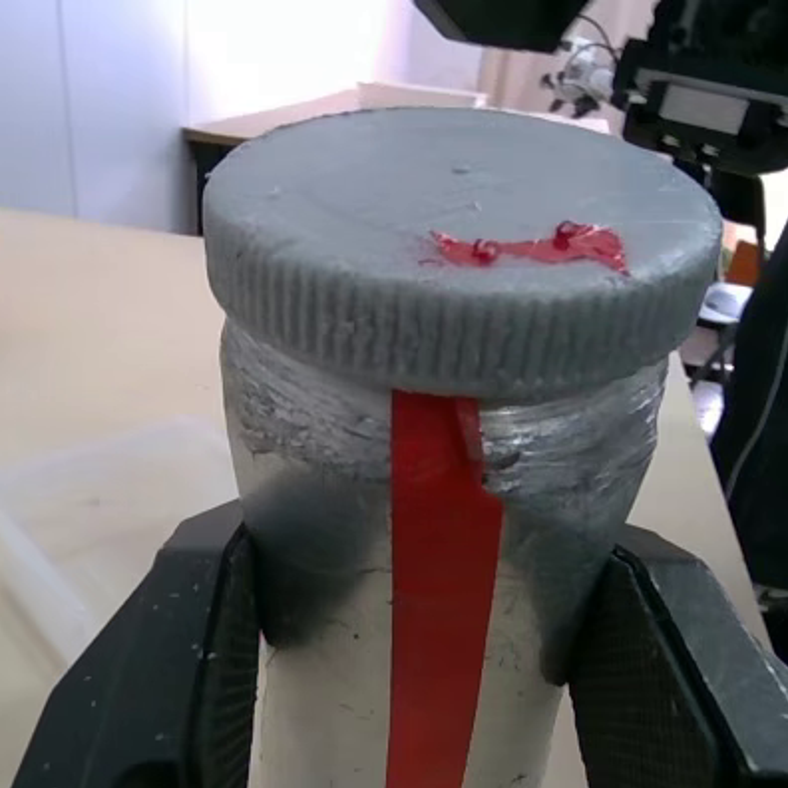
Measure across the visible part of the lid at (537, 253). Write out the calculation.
Physical size ≈ 4.3 cm
Edge pixels: (207, 253), (717, 253)
Size in pixels = 717 - 207 = 510 px
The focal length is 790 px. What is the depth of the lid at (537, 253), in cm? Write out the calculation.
Distance from the camera = focal length * physical size / size in pixels = 790 * 4.3 / 510 = 6.7 cm
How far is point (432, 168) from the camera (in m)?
0.080
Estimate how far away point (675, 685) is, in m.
0.065
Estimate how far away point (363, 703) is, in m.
0.083
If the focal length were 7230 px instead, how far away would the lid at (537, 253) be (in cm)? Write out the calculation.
Distance from the camera = focal length * physical size / size in pixels = 7230 * 4.3 / 510 = 61.0 cm
